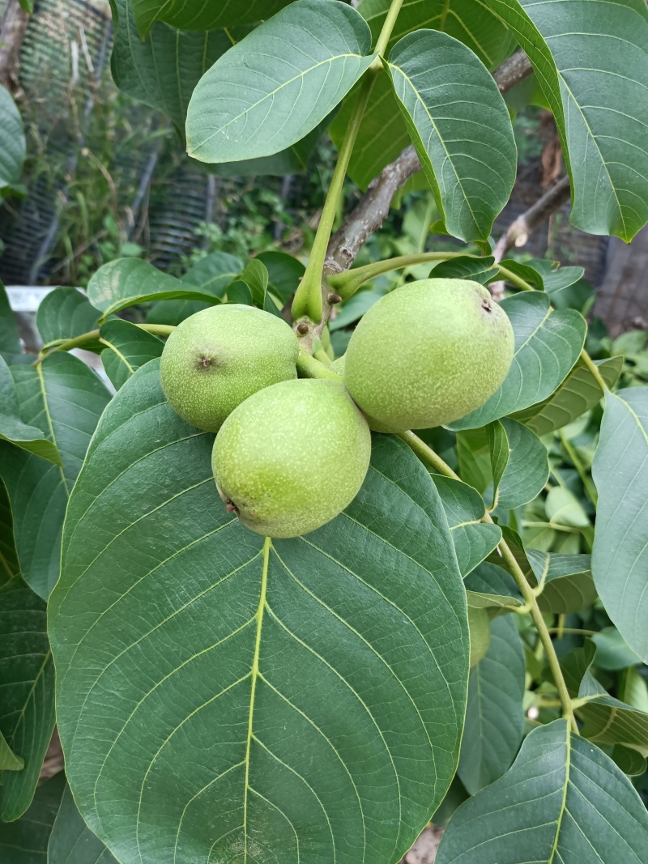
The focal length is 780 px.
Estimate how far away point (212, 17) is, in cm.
31.0
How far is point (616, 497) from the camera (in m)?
0.314
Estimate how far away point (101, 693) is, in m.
0.247
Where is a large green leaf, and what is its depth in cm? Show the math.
Pixel: (454, 129)
Edges: (423, 30), (487, 237)
Size in pixels = √((487 − 423)² + (237 − 30)²) = 217 px
Physical size ≈ 7.4 cm
Depth = focal length × physical size / size in pixels = 780 × 7.4 / 217 = 26.6 cm
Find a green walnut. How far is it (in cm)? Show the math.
Pixel: (428, 355)
Edges: (353, 398), (502, 310)
Size in pixels = √((502 − 353)² + (398 − 310)²) = 173 px
Physical size ≈ 4.8 cm
Depth = focal length × physical size / size in pixels = 780 × 4.8 / 173 = 21.6 cm
